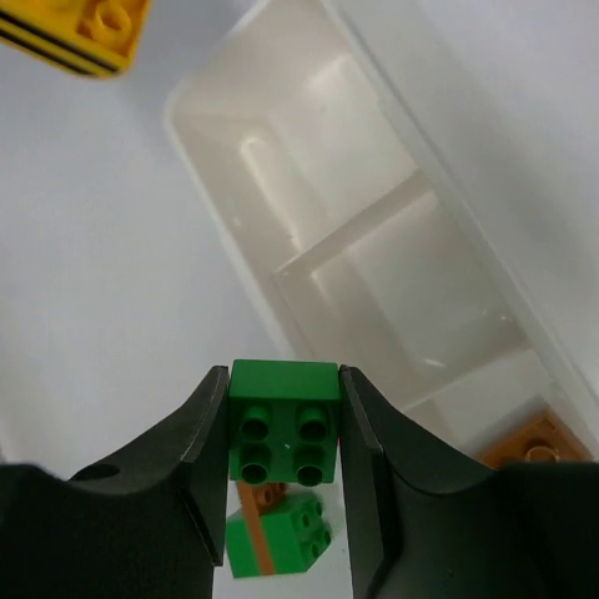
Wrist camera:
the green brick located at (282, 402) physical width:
21 millimetres.
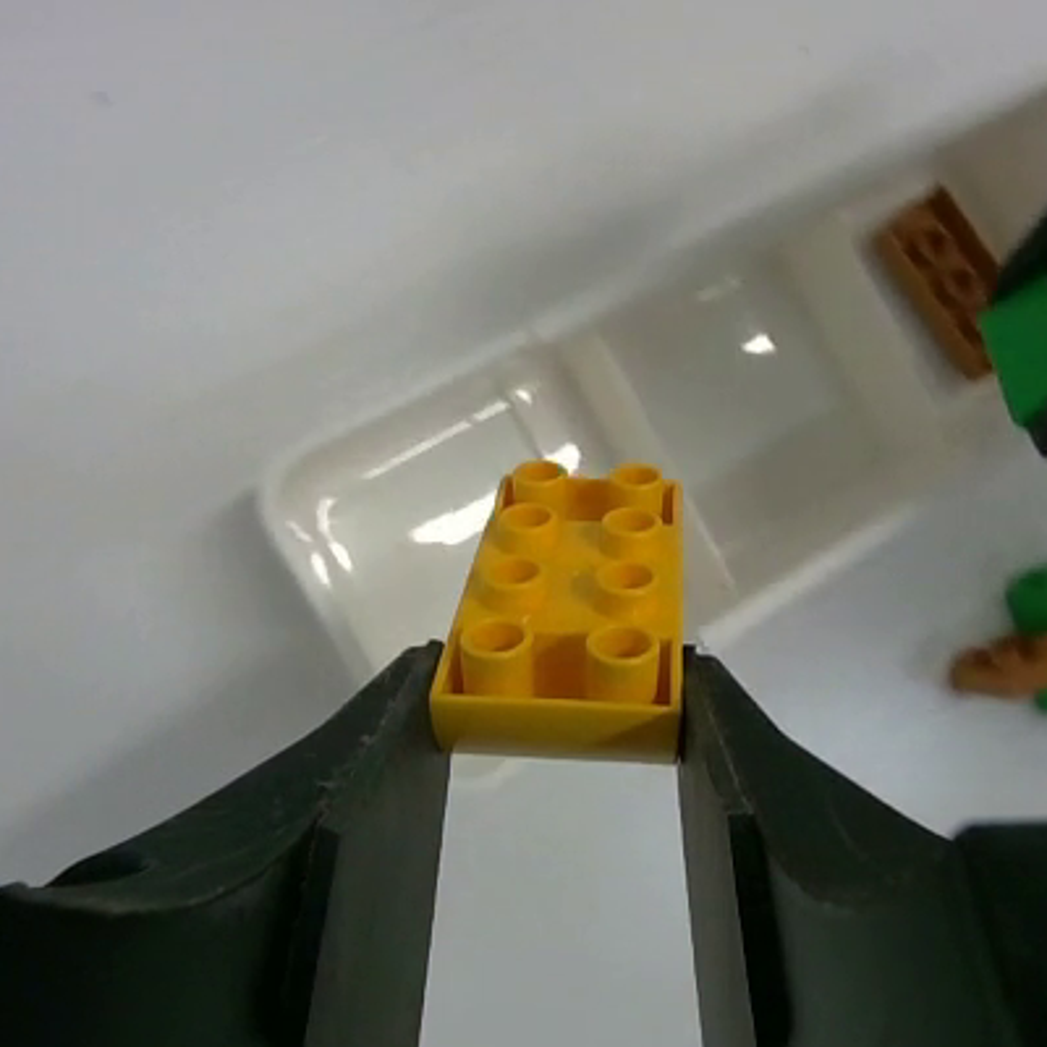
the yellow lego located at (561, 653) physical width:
30 millimetres.
